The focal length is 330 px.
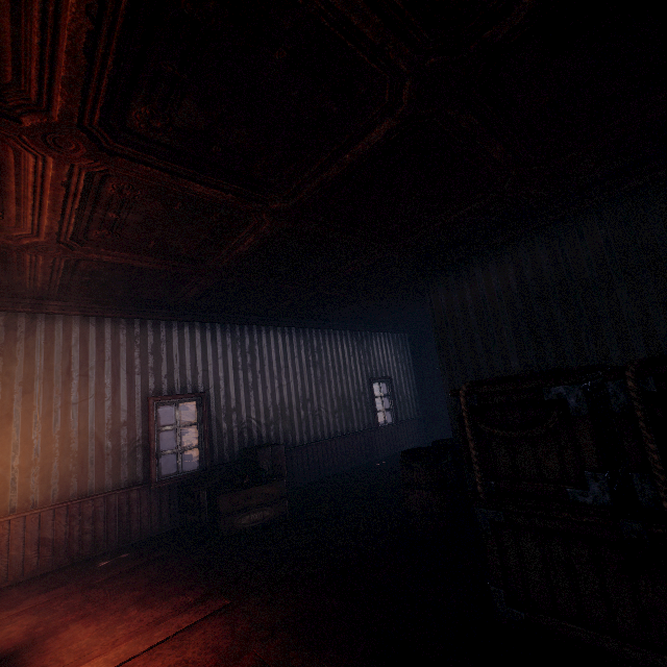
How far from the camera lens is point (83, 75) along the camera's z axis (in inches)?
79.3

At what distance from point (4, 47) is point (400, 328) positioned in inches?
423

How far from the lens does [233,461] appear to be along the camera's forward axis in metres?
6.79

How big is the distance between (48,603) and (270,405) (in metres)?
4.48

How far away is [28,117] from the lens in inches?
87.8

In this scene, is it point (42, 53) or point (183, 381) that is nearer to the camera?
point (42, 53)

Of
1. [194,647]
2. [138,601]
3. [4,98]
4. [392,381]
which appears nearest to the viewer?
[4,98]

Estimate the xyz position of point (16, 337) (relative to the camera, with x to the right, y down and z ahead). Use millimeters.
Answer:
(-4784, 55, 5027)

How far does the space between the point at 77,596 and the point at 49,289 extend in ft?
13.2

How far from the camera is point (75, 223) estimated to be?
3436mm

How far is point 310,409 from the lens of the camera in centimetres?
837

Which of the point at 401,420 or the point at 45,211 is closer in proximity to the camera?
the point at 45,211

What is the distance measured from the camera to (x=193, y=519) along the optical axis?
17.9 ft

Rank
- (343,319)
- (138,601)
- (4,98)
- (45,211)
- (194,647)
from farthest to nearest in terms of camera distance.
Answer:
(343,319), (138,601), (45,211), (194,647), (4,98)

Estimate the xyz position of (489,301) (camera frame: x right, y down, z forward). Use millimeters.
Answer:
(2345, -478, 5020)

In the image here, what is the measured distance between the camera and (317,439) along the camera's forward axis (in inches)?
327

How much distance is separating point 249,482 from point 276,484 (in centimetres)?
65

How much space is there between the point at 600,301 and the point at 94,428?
7500 millimetres

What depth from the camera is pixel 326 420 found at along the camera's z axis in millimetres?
8641

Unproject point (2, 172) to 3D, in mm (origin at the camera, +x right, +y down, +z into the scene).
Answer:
(-2639, -1284, 2660)

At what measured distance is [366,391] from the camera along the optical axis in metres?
9.88

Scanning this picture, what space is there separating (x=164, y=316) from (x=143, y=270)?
1959mm

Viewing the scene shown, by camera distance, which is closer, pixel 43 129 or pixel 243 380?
pixel 43 129
